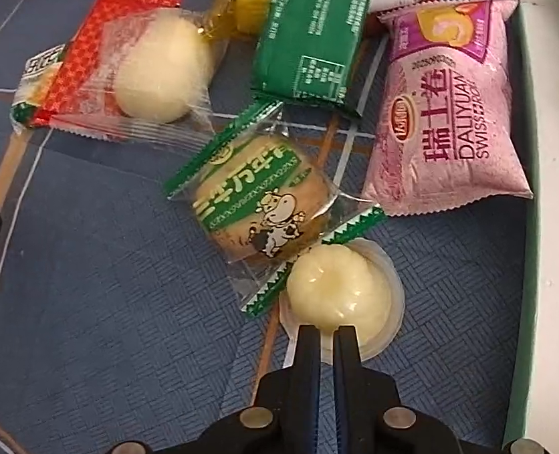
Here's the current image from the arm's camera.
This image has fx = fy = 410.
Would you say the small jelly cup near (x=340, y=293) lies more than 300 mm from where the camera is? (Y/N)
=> N
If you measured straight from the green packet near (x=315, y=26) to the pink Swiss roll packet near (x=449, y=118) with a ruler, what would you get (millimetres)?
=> Approximately 70 mm.
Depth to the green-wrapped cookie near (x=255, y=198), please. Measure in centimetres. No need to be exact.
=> It's 16 cm away.
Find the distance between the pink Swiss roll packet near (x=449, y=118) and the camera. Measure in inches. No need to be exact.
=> The depth is 5 in.
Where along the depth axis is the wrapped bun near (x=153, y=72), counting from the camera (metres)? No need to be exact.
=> It's roughly 0.18 m from the lens.
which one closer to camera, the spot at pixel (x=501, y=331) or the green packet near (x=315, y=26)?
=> The spot at pixel (x=501, y=331) is closer.
